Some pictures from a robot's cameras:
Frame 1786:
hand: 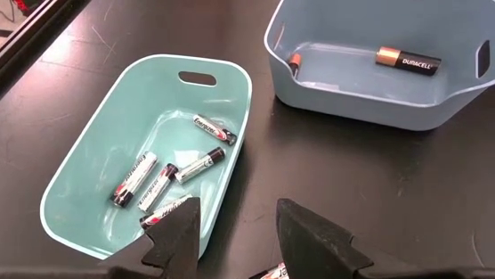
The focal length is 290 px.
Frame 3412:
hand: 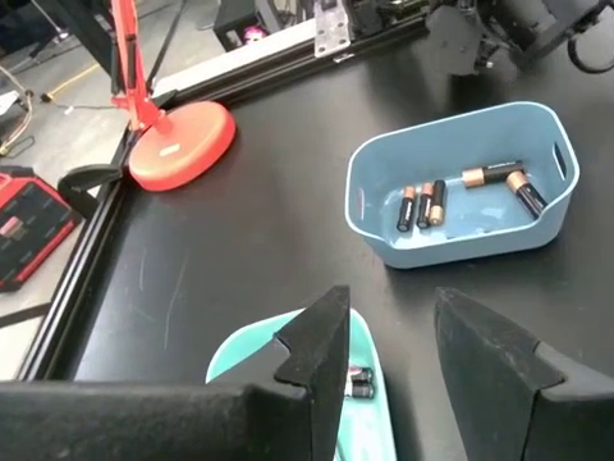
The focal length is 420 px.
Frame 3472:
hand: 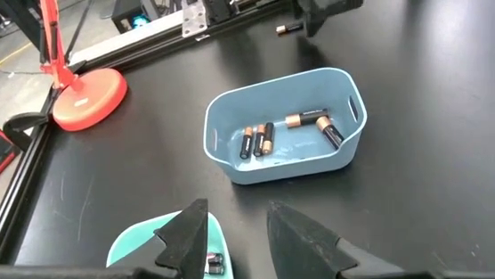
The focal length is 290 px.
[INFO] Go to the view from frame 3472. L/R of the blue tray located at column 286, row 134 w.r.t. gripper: right
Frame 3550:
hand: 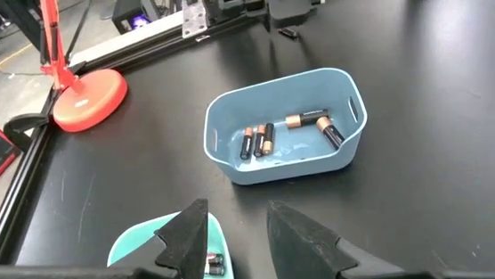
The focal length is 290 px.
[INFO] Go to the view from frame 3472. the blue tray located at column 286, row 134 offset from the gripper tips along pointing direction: 236 mm
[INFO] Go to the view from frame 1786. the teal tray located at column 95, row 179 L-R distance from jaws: left 96 mm
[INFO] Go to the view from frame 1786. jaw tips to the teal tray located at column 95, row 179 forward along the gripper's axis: 97 mm
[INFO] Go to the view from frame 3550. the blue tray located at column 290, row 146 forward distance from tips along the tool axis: 220 mm
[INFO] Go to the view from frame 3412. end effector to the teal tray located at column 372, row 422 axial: 107 mm
